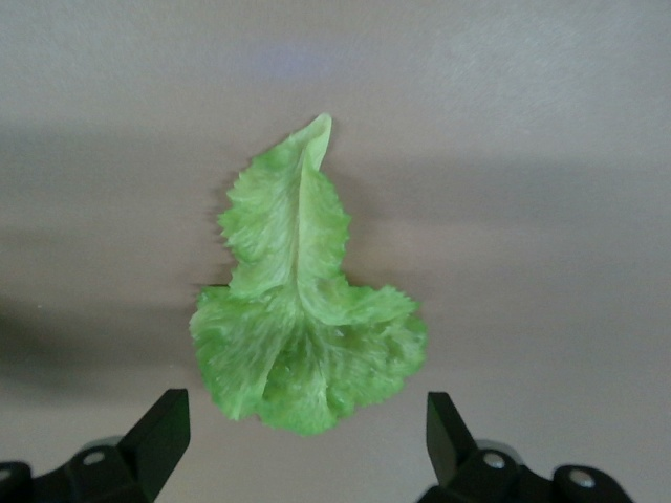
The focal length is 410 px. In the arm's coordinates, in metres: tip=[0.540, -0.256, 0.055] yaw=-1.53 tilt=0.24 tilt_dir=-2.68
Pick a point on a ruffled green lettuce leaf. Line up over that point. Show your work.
Ruffled green lettuce leaf: at (299, 315)
Spot straight below the gripper: (306, 334)
Gap right in the picture ≈ -0.003 m
Gap up in the picture ≈ 0.011 m
Picture right, in the arm's axes = (cos(yaw), sin(yaw)) = (cos(-1.53), sin(-1.53)) = (0.041, -0.999)
Picture up, in the arm's axes = (-sin(yaw), cos(yaw)) = (0.999, 0.041)
Move = gap right · picture right + gap up · picture up = -0.003 · (0.041, -0.999) + 0.011 · (0.999, 0.041) = (0.011, 0.003) m
Target = tip + move = (0.540, -0.256) + (0.011, 0.003) = (0.551, -0.253) m
Distance to move = √(0.011² + 0.003²) = 0.011 m
Already lined up (within 0.02 m)? 0.011 < 0.02, so yes
